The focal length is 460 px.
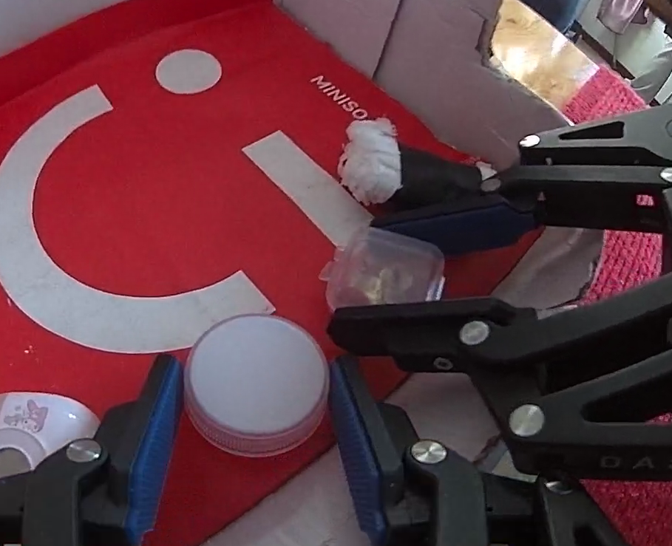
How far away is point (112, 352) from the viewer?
0.144 meters

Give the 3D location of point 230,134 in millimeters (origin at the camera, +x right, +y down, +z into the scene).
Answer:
(-48, -64, 201)

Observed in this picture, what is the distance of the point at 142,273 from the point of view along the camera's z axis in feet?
0.528

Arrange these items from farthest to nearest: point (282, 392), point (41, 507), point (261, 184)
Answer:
point (261, 184), point (282, 392), point (41, 507)

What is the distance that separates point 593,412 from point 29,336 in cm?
17.5

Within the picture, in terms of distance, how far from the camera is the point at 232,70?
0.222 metres

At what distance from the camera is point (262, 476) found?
5.27 inches

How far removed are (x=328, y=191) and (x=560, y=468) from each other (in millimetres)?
148

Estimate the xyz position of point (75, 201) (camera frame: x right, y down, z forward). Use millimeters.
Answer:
(-109, -30, 168)

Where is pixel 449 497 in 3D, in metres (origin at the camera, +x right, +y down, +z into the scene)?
(0.022, 0.040, 0.073)

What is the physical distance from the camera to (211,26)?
0.782 feet

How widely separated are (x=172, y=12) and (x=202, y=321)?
0.620 feet

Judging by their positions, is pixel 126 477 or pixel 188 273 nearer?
pixel 126 477

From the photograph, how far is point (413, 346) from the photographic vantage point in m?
0.130

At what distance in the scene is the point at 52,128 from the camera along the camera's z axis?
7.11 inches

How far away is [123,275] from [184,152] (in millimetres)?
66

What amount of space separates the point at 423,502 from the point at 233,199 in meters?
0.143

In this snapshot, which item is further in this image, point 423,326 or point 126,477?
point 423,326

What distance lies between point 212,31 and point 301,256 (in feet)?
0.520

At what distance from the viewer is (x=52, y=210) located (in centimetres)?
16.3

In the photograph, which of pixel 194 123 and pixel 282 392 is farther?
pixel 194 123

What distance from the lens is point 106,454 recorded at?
2.92 inches

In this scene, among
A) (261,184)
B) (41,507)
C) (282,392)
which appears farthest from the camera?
(261,184)
